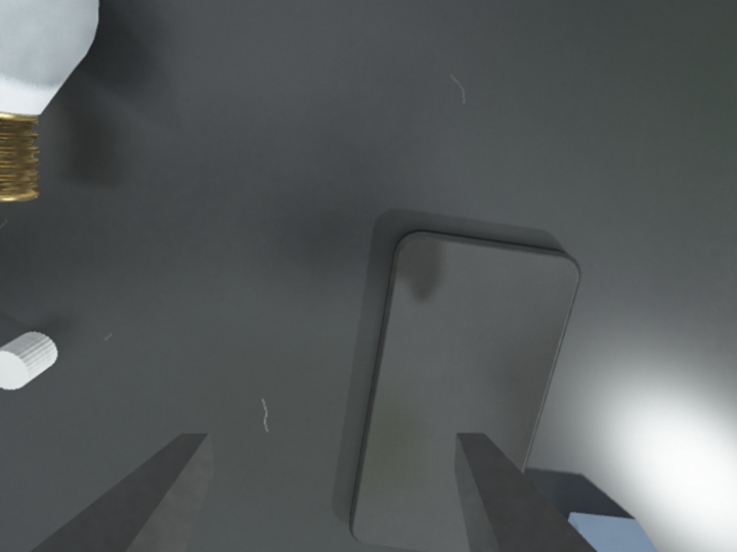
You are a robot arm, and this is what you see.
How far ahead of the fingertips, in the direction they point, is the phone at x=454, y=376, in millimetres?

Roughly 63 mm

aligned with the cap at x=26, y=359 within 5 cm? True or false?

False

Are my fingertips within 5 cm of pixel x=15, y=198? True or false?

False

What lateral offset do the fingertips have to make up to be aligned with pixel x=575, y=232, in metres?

0.086 m right

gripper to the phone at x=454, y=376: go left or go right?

Right

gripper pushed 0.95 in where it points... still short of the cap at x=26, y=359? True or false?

True

